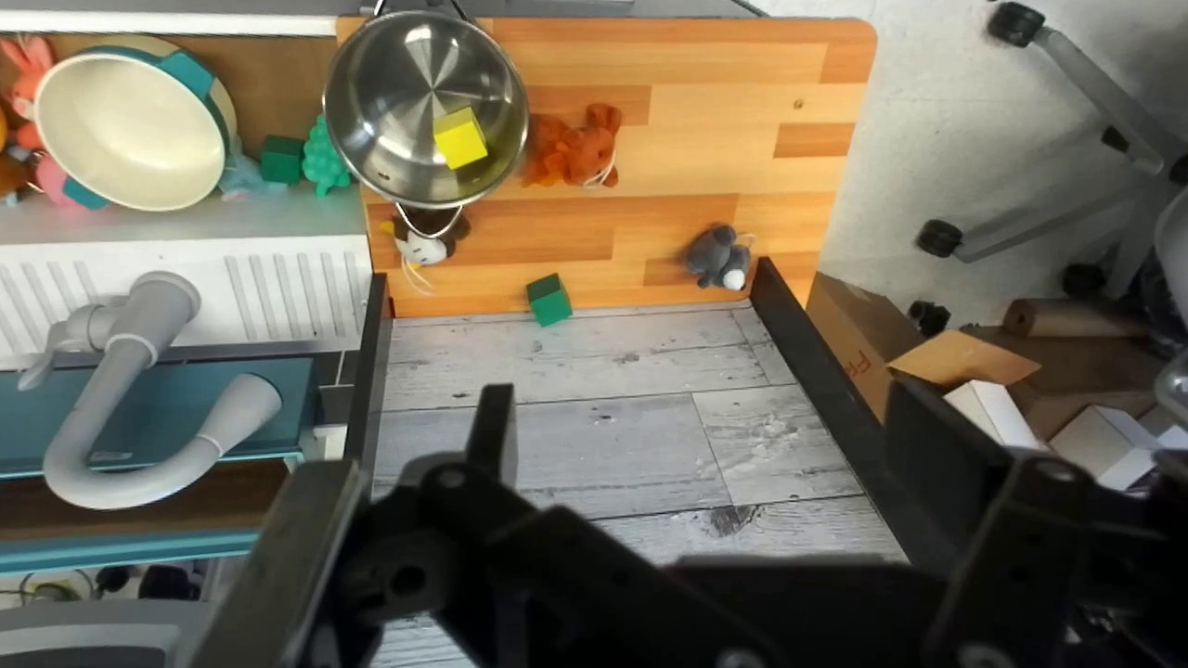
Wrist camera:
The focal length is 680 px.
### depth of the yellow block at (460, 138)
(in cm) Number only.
49.3

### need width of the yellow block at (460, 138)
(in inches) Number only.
1.4

